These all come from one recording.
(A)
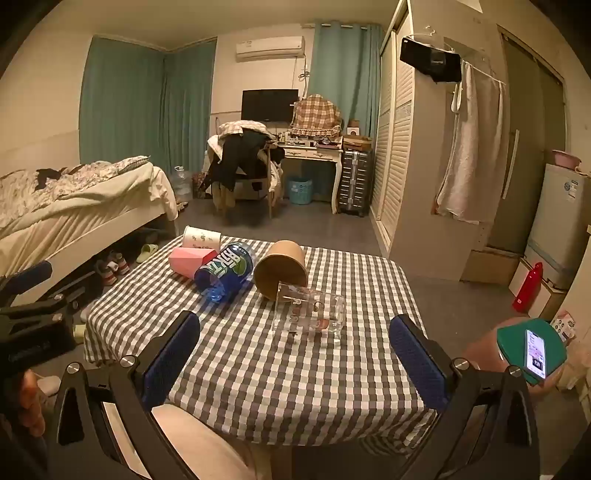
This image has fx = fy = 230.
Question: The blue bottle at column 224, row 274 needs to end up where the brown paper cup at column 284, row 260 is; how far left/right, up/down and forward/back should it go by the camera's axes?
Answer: right 9.1 cm, up 1.9 cm and forward 4.6 cm

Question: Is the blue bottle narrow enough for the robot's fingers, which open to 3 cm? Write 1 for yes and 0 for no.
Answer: 0

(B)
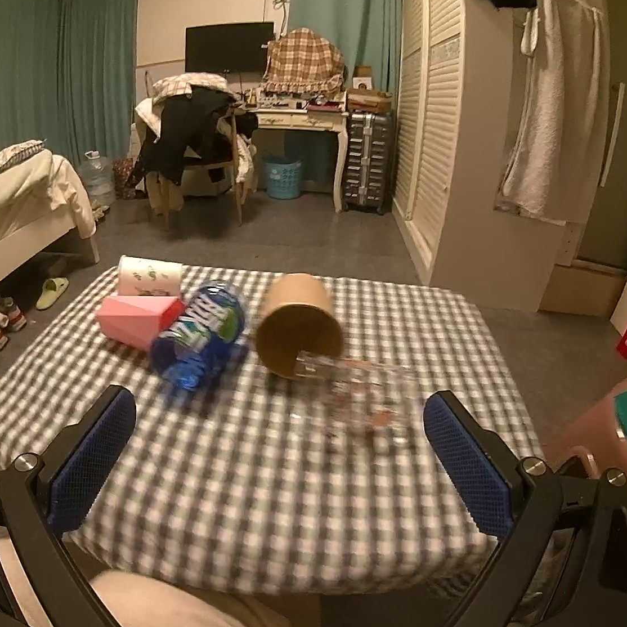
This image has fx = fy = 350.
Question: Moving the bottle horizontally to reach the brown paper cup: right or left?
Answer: right

